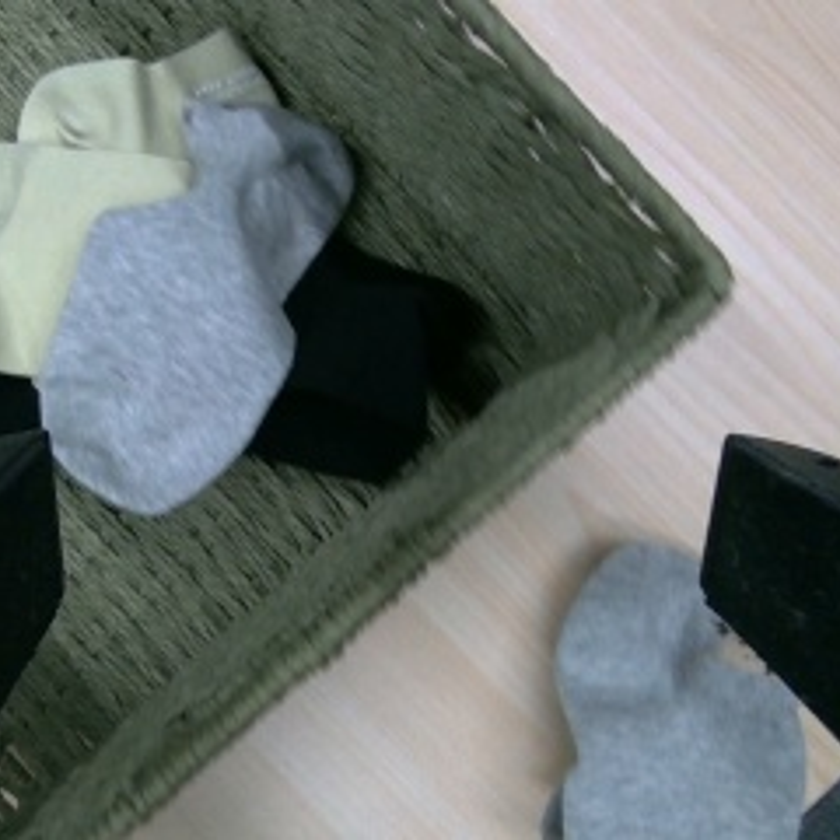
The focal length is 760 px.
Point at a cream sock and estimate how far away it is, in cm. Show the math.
Pixel: (106, 103)
Edges: (19, 137), (264, 81)
Apparent size = sqrt((264 - 19)^2 + (137 - 81)^2) = 251 px
Real size: about 8.8 cm
Distance = focal length * real size / apparent size = 760 * 8.8 / 251 = 26.6 cm
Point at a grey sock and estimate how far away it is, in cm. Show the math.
Pixel: (173, 341)
Edges: (117, 505), (256, 109)
Apparent size = sqrt((256 - 117)^2 + (505 - 109)^2) = 420 px
Real size: about 12.9 cm
Distance = focal length * real size / apparent size = 760 * 12.9 / 420 = 23.3 cm
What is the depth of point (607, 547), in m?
0.28
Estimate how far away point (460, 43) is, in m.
0.17
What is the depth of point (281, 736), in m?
0.28
